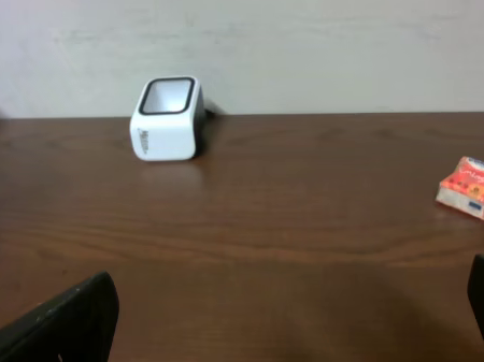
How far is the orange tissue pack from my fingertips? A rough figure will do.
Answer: 0.34 m
